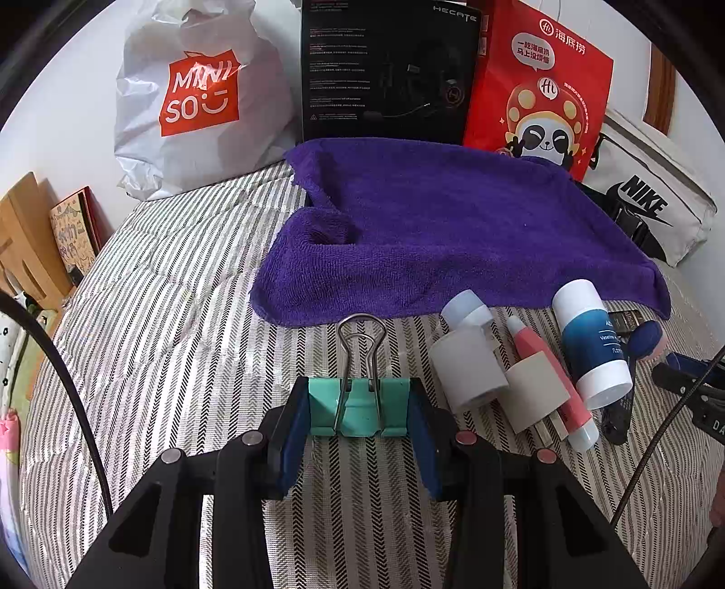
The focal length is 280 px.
ok so point (467, 461) and point (163, 403), which one is further away from the camera in this shot
point (163, 403)

Which is closer to the camera if you compare point (248, 258) and point (324, 89)?
point (248, 258)

How far away does point (239, 127) sit from the point where this was shot? No need to be exact.
22 cm

